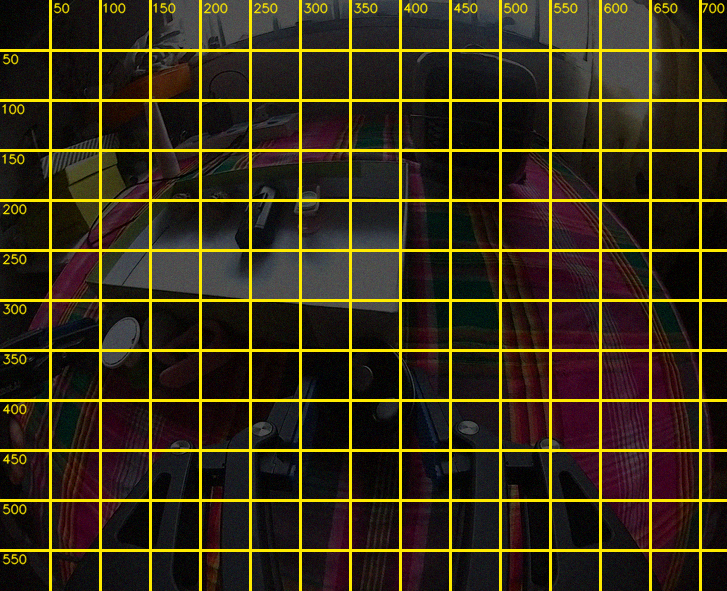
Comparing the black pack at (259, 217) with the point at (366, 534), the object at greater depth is the black pack at (259, 217).
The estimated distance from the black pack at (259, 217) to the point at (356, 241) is 2.8 in.
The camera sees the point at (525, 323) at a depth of 5.6 in.
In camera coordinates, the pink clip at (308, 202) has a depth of 7.3 in.
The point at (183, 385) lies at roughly 5.1 in from the camera.
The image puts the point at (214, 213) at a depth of 8.3 in.
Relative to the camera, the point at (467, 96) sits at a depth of 7.1 in.
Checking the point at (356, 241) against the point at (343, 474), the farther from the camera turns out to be the point at (356, 241).
